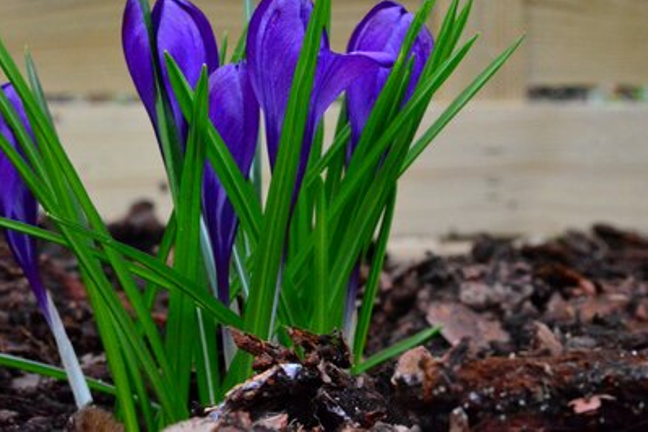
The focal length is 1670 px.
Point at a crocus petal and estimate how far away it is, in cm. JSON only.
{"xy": [242, 150], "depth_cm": 47.6}
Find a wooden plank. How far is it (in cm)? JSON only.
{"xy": [491, 20], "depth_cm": 112.0}
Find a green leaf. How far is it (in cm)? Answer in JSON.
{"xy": [285, 174], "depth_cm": 45.6}
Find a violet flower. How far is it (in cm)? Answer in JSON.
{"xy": [28, 215], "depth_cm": 51.6}
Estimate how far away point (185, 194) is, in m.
0.47
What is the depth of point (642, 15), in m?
1.12
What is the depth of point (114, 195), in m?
1.09
